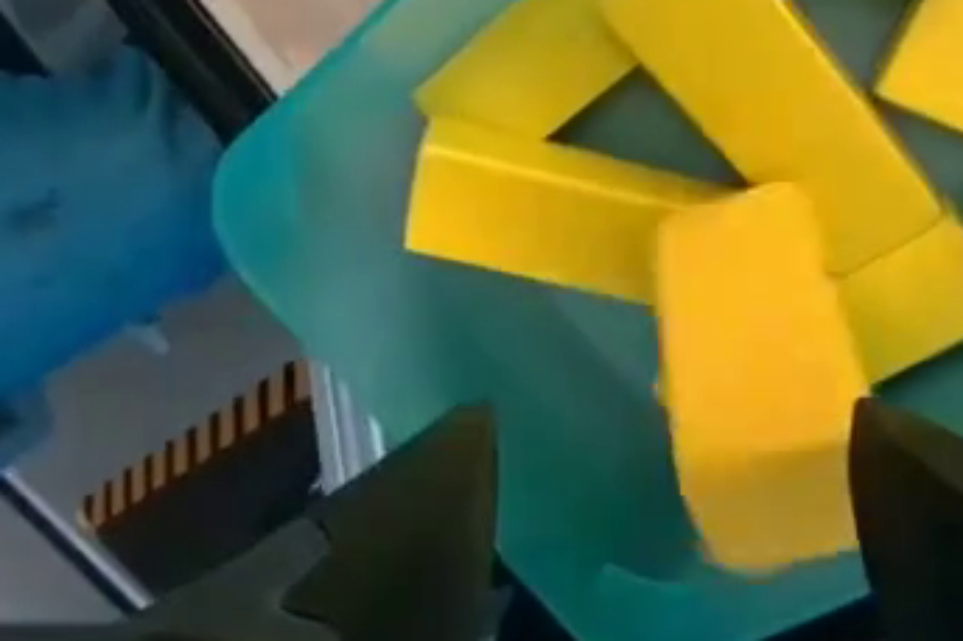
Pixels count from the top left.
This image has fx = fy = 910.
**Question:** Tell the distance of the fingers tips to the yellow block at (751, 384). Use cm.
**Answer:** Estimated at 3.1 cm.

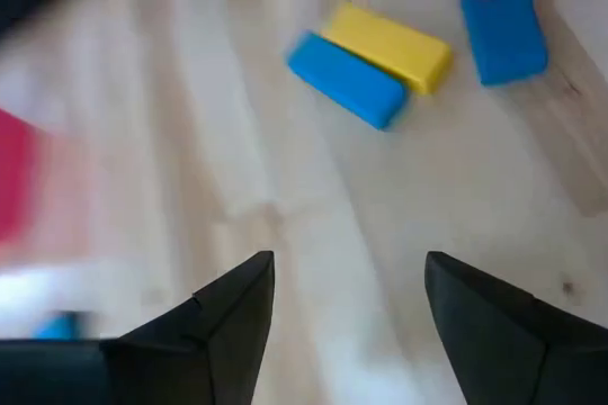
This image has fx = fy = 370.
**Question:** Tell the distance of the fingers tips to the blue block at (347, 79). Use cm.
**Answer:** Estimated at 12.9 cm.

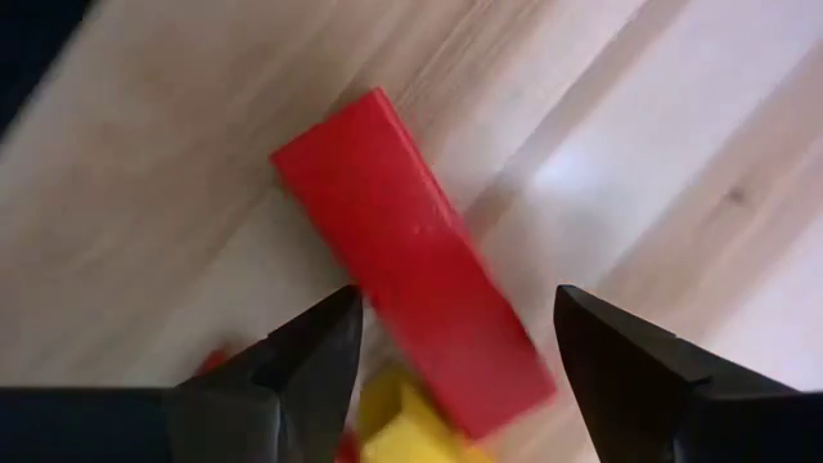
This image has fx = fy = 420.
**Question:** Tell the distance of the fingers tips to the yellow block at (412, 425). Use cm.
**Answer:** Estimated at 3.1 cm.

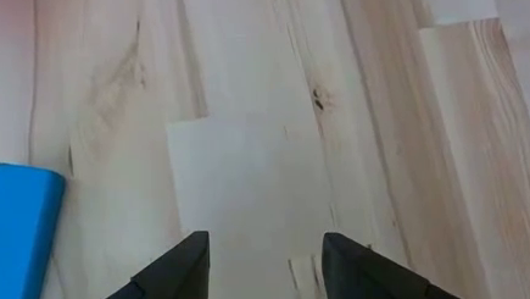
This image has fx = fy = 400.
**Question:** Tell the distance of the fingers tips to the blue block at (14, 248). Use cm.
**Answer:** Estimated at 10.8 cm.

